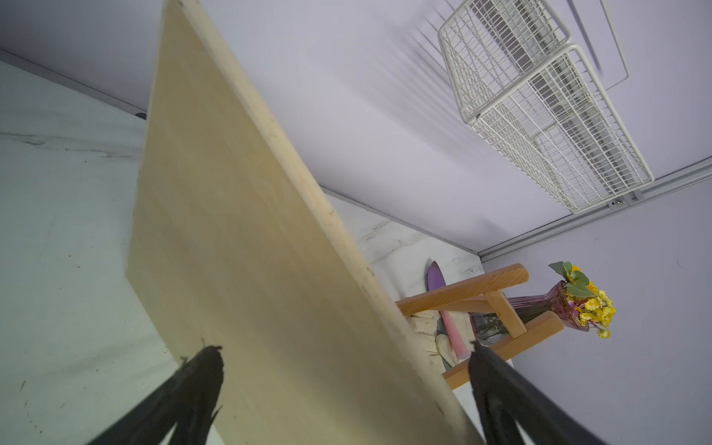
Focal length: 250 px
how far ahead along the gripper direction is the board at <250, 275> 39 mm
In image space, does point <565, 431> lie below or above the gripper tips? below
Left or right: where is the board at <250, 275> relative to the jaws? left
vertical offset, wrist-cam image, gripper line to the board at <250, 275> up: 7 mm
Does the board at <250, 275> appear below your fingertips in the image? no
